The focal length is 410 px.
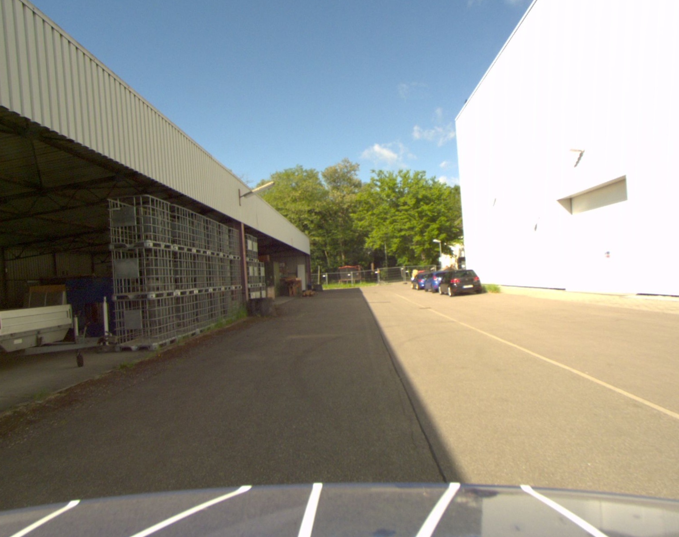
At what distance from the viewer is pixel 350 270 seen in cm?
5504

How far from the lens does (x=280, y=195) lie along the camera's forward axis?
2034 inches

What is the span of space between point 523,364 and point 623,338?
3062 millimetres

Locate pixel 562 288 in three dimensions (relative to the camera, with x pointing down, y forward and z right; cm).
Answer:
(99, 2002, 1065)

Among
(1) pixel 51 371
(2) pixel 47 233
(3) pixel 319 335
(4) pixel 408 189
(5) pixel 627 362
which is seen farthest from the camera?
(4) pixel 408 189

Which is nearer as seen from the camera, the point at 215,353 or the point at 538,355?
the point at 538,355

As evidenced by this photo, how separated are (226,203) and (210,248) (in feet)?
6.14

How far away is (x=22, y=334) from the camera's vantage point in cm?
693

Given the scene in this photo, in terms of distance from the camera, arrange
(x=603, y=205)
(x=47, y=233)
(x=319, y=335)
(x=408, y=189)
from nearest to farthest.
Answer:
(x=319, y=335) < (x=603, y=205) < (x=47, y=233) < (x=408, y=189)

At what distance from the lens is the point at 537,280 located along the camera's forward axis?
22.8m

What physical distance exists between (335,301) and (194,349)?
15.8 metres

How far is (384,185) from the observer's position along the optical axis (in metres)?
55.4

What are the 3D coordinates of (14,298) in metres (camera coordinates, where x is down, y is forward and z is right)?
(1.66, 21.45, -18.01)

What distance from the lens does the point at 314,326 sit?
13.4 metres

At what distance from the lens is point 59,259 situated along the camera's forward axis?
25.2 metres

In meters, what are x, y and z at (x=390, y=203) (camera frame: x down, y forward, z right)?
(-8.55, 54.48, 6.68)

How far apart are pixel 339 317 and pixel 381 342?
6.20m

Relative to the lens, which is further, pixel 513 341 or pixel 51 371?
pixel 513 341

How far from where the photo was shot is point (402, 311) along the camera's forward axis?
1778 centimetres

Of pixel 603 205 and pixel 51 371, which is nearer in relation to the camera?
pixel 51 371

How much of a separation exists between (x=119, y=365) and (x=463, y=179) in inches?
1311

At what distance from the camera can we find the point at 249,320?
15.6m

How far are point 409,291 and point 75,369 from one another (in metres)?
28.7
